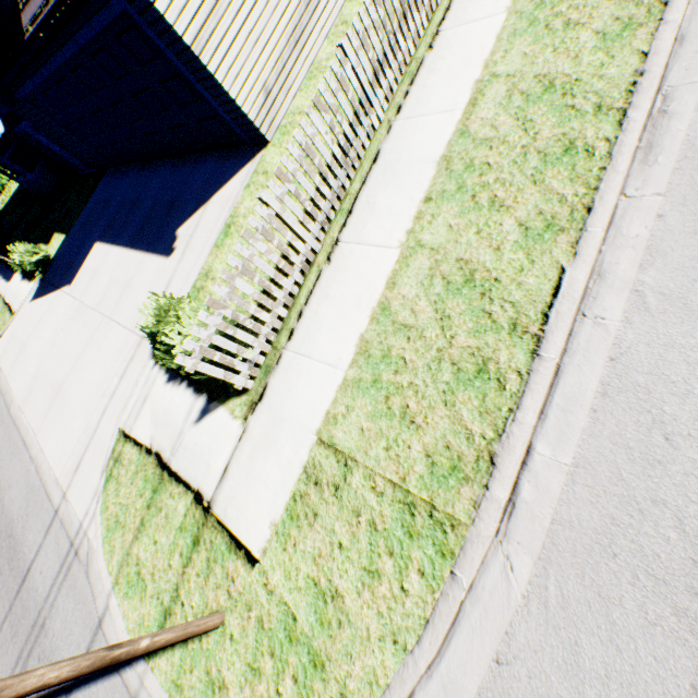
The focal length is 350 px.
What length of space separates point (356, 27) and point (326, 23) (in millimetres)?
4136

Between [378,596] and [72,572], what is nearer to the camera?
[378,596]

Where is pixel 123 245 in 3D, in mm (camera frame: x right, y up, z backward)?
(-6398, 2928, -9914)

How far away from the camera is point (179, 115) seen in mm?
8156

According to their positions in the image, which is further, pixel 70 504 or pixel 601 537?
pixel 70 504

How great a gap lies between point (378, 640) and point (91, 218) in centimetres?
1517

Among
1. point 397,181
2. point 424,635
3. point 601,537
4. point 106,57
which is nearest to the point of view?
point 601,537

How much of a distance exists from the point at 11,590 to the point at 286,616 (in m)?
6.72

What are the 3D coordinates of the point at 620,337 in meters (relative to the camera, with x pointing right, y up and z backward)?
(2.39, 0.10, -3.08)

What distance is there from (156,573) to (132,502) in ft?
4.26

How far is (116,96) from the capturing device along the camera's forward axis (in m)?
8.57

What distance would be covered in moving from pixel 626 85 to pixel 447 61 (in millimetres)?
2727

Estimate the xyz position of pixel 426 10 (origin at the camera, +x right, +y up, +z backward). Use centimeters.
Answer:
(133, 576, -594)

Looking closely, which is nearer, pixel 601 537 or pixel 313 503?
pixel 601 537

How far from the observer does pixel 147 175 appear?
1098 centimetres

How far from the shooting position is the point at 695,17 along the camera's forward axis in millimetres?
3750

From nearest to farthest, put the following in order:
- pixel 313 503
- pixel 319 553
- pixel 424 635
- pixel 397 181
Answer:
pixel 424 635, pixel 319 553, pixel 313 503, pixel 397 181

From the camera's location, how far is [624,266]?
326 cm

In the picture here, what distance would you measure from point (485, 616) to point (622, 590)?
1.02m

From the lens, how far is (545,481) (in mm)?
2994

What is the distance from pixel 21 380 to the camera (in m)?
10.2

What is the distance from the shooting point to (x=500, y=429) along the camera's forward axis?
3.21 metres

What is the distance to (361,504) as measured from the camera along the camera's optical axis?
3.63 m
